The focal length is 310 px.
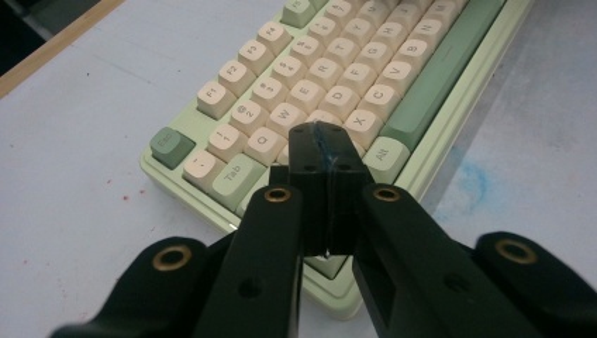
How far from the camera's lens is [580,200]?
138 mm

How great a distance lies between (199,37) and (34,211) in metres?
0.191

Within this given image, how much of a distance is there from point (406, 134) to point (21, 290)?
237 millimetres

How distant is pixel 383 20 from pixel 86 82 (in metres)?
0.270

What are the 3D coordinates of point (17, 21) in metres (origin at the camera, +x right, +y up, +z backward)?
(-1.116, 0.585, -1.209)

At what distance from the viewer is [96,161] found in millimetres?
227

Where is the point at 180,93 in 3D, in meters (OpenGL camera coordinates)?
(-0.095, 0.061, -0.244)

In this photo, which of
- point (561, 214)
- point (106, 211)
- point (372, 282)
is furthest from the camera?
point (106, 211)

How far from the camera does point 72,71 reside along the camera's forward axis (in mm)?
303

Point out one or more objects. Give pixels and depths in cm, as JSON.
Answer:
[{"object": "keyboard", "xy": [352, 69], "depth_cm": 17.0}]

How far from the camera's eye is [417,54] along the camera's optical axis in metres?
0.166

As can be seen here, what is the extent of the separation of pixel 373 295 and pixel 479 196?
0.107m

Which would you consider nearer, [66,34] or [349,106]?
[349,106]

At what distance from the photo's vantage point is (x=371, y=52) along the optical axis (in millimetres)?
174

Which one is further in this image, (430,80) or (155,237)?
(155,237)

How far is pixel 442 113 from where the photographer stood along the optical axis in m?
0.152

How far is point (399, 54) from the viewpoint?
170 millimetres

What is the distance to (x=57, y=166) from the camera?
0.766ft
